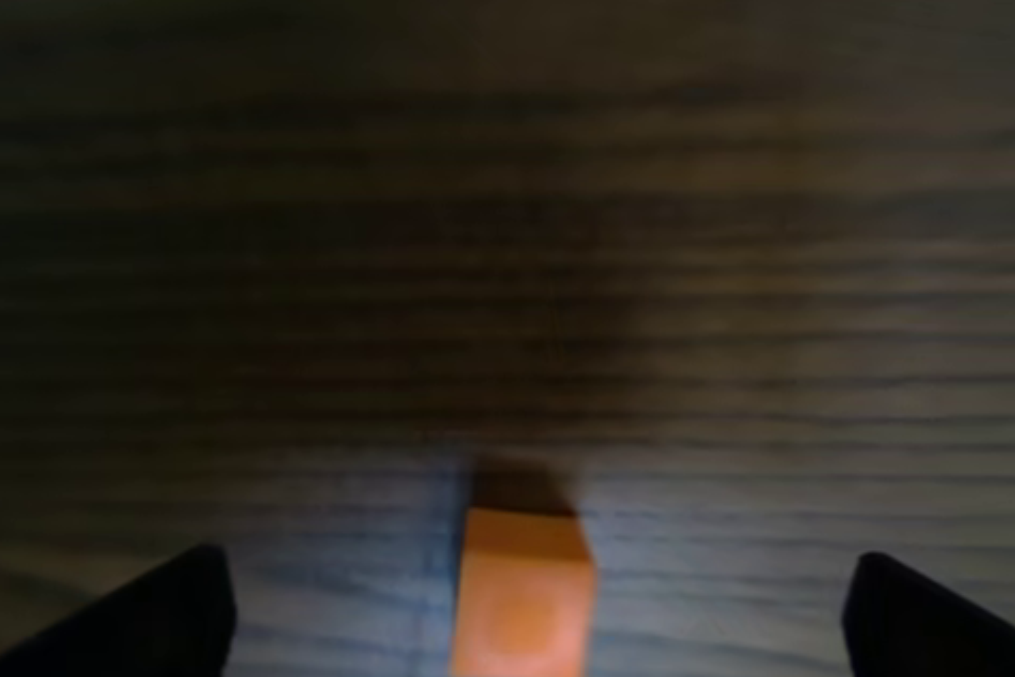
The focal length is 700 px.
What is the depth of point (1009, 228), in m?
0.161
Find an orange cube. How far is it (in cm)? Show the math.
Pixel: (529, 579)
Edges: (460, 594), (592, 607)
Size in the image = sqrt((592 - 460)^2 + (607 - 594)^2) = 133 px
True size ≈ 2.5 cm
Distance = focal length * true size / size in the image = 700 * 2.5 / 133 = 13.2 cm
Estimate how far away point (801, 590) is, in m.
0.164
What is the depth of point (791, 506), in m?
0.163
